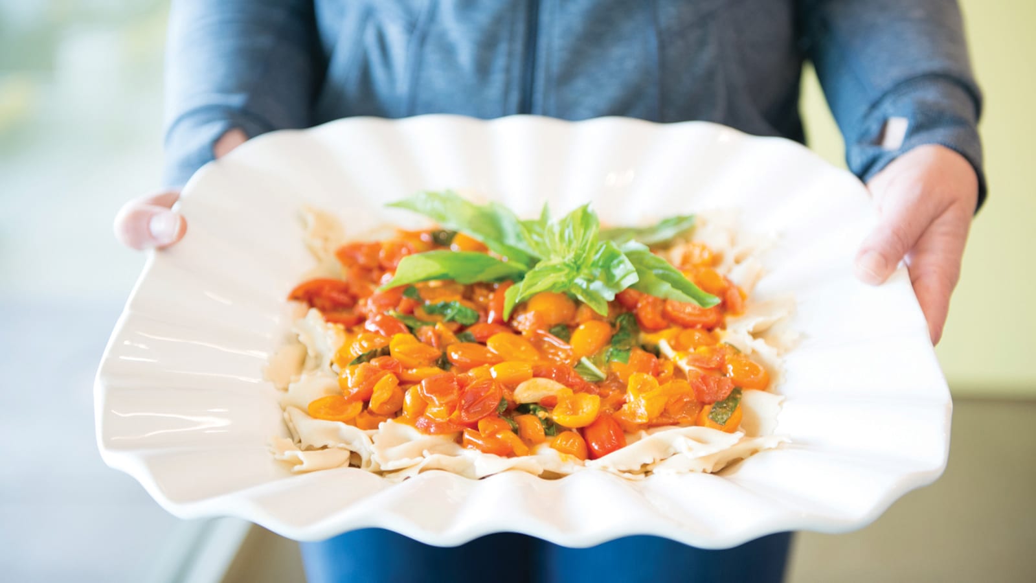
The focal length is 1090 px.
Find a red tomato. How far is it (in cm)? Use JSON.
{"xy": [324, 294], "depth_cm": 59.1}
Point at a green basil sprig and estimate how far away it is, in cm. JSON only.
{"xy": [549, 253], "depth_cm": 57.2}
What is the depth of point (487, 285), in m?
0.599
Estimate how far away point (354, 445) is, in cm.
49.5
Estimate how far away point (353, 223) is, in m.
0.647
